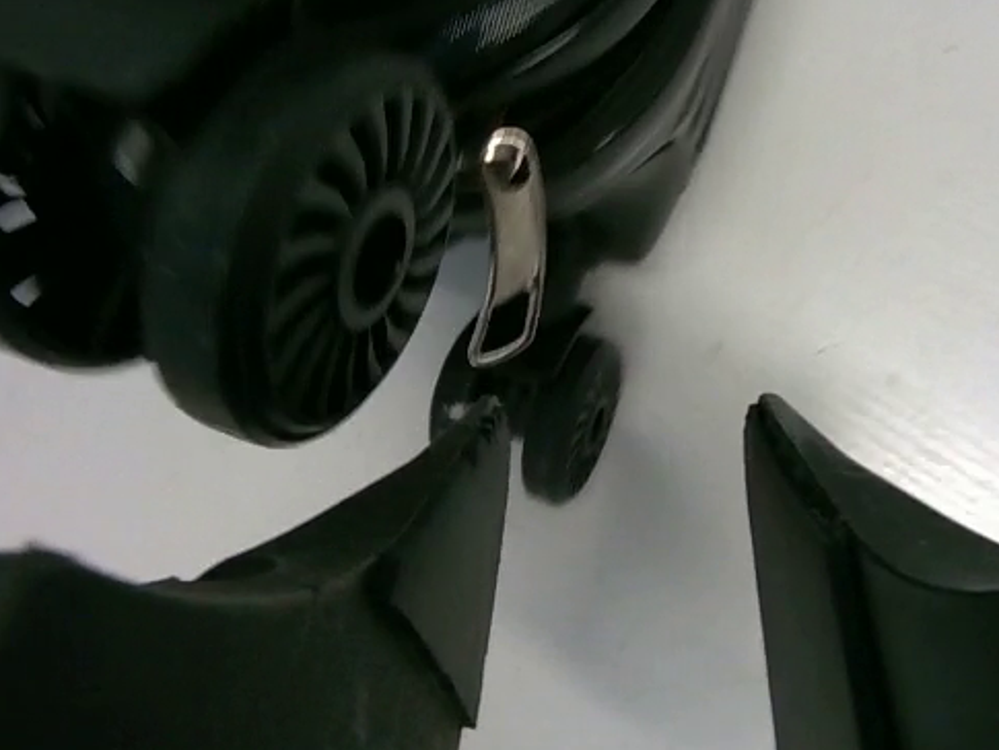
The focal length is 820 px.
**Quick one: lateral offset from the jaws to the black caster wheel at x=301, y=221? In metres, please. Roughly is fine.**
left: 0.03m

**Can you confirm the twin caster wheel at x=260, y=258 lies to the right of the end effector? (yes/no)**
no

